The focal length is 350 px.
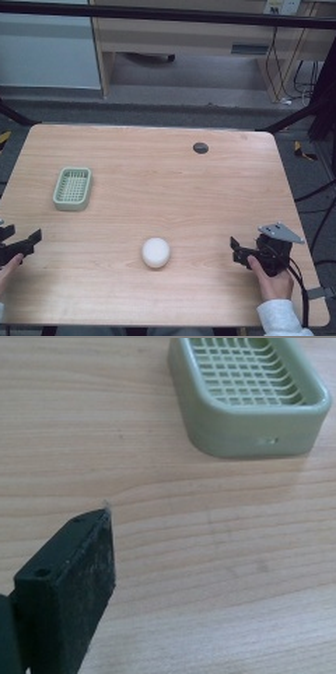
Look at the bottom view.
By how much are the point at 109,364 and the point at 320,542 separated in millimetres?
192

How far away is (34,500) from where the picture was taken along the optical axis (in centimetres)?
18.4

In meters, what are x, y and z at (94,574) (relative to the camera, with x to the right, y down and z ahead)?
(-0.018, 0.017, 0.086)

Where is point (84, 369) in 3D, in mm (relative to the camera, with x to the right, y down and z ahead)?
(-58, -97, 254)

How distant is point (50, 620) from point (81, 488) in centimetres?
12.8

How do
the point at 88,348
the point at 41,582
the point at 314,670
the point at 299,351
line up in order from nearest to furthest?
the point at 41,582 → the point at 314,670 → the point at 299,351 → the point at 88,348

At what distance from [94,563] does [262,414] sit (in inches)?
5.62

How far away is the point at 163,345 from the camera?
28.4 cm

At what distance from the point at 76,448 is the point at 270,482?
115 millimetres

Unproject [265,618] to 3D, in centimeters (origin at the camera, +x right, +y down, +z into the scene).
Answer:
(4.4, 5.1, 15.5)

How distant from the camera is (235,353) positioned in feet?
0.863

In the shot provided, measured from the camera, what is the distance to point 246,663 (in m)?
0.142

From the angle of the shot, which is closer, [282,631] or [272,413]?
[282,631]

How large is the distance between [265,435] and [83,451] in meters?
0.107

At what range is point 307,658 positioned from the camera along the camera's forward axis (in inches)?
5.71

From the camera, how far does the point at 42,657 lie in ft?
0.232

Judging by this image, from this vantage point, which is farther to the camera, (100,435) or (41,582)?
(100,435)

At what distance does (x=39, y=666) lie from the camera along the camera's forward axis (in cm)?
7.1

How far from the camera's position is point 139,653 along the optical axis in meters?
0.142

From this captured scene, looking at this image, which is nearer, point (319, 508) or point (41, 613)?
point (41, 613)

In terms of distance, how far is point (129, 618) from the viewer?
5.94 inches

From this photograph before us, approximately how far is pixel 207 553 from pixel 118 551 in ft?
0.142

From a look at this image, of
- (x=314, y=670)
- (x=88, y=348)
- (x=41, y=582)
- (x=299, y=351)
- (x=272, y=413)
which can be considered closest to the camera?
(x=41, y=582)
